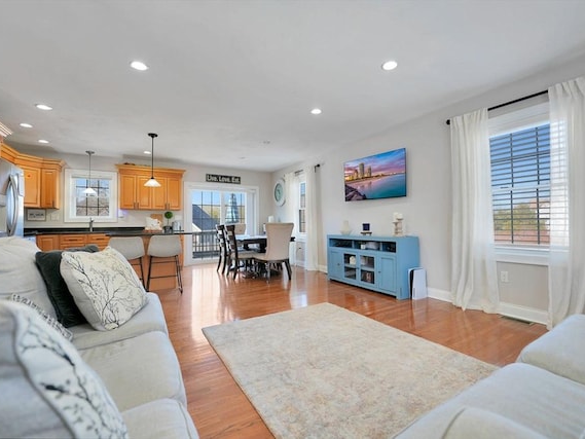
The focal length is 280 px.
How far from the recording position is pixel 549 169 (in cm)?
274

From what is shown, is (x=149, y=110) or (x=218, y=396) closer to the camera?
(x=218, y=396)

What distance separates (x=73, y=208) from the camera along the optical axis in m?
5.94

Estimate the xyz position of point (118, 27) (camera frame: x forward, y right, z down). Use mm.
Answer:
(2111, -1278, -1417)

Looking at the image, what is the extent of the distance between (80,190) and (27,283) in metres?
5.61

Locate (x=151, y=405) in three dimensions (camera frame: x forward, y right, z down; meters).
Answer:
(0.93, -0.46, 0.60)

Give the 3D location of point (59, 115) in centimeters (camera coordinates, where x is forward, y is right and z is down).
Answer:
(382, -309, -138)

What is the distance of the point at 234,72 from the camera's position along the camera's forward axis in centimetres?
273

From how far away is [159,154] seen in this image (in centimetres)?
606

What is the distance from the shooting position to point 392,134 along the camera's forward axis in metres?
4.32

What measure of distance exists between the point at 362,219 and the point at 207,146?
3198 millimetres

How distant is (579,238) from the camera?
2.43 meters

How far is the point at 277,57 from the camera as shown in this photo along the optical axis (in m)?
2.48

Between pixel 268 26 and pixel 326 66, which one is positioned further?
pixel 326 66

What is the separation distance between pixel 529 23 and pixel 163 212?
676cm

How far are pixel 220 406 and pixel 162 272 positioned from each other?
3.22m

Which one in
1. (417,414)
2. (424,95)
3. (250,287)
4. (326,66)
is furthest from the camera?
(250,287)

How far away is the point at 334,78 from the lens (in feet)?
9.37

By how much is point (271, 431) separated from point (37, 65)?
3.52m

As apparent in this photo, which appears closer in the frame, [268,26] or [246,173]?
[268,26]

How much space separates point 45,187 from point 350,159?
5678mm

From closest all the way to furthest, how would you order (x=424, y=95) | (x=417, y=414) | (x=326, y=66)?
(x=417, y=414) < (x=326, y=66) < (x=424, y=95)

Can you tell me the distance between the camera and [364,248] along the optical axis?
14.2 ft
